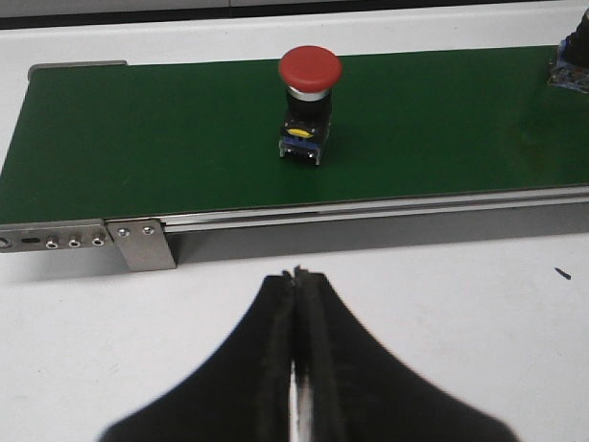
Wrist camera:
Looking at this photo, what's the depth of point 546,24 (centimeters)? about 54.1 cm
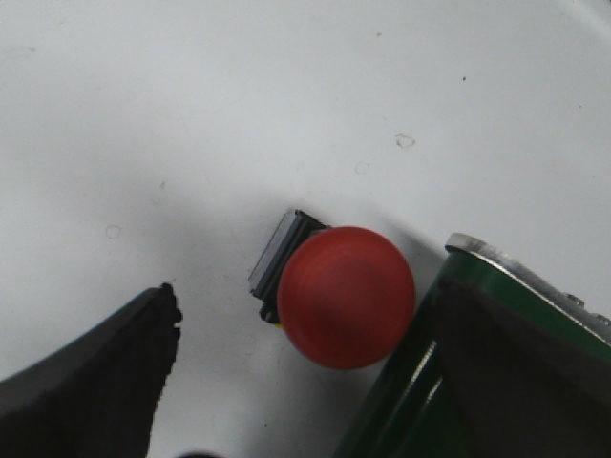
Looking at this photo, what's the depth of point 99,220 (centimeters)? about 18.3 cm
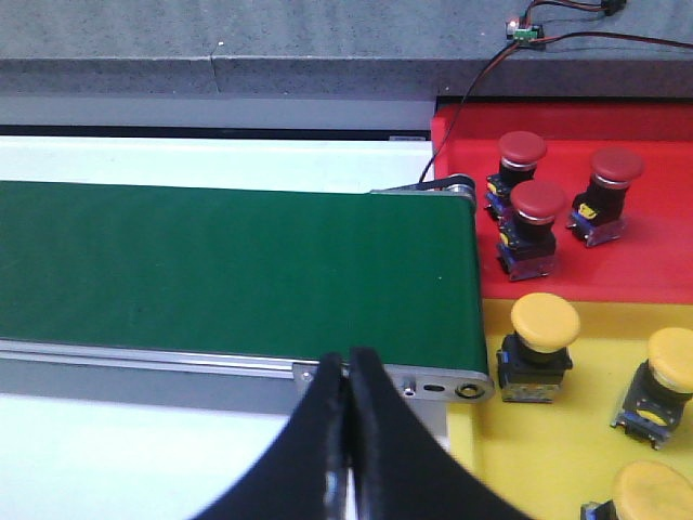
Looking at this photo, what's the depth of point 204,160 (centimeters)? about 55.9 cm
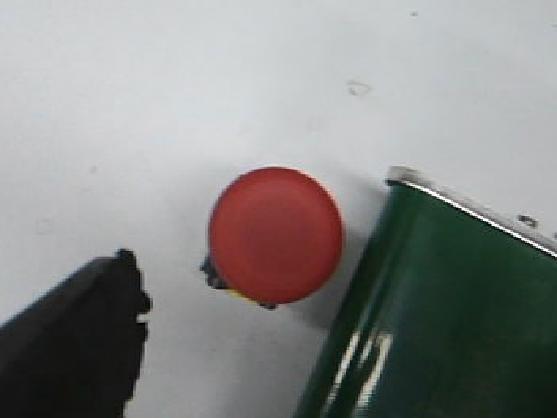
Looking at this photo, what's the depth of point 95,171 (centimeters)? about 29.0 cm
